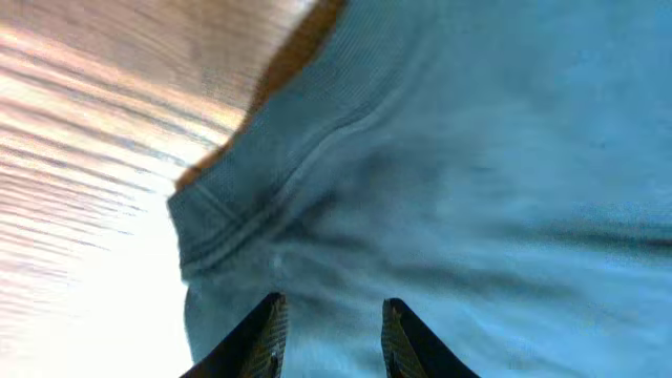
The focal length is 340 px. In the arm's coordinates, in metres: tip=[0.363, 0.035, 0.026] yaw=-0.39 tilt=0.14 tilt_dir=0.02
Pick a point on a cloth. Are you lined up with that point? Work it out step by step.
Cloth: at (442, 179)
Where the gripper would land: (322, 243)
Gap right in the image ≈ 0.043 m
Gap up in the image ≈ 0.024 m
Image right, in the arm's axes = (cos(yaw), sin(yaw)) = (cos(-0.39), sin(-0.39)) = (0.925, -0.380)
Image up, in the arm's axes = (-sin(yaw), cos(yaw)) = (0.380, 0.925)
Move = gap right × image right + gap up × image up = 0.043 × (0.925, -0.380) + 0.024 × (0.380, 0.925) = (0.049, 0.006) m
Goal = tip + move = (0.363, 0.035) + (0.049, 0.006) = (0.412, 0.041) m
Distance to move = √(0.049² + 0.006²) = 0.049 m
Lined up (within 0.02 m)? 0.049 ≥ 0.02, so no
